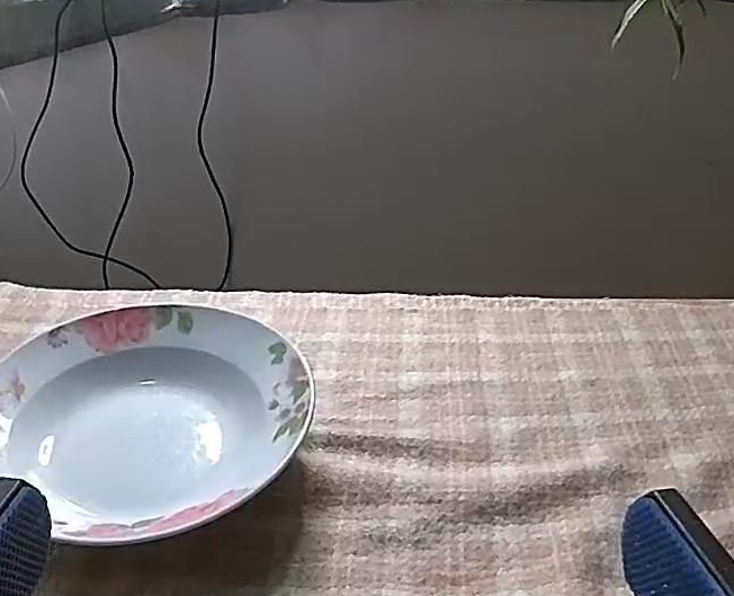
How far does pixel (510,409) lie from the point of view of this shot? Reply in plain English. Approximately 14.3 inches.
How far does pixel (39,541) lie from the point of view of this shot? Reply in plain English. Approximately 3.8 inches.
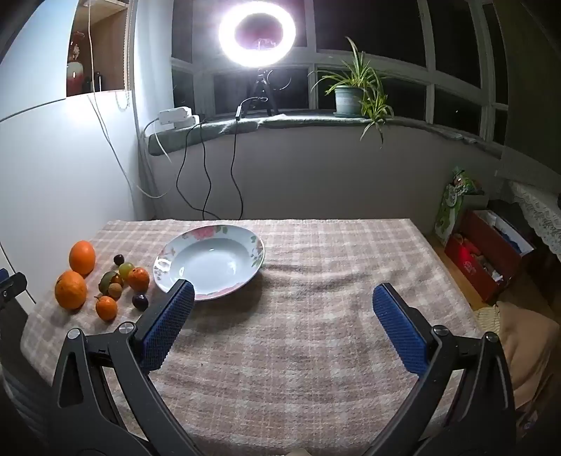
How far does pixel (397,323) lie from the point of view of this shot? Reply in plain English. Approximately 3.0 inches.
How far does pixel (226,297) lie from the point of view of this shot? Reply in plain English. Approximately 11.0 inches.
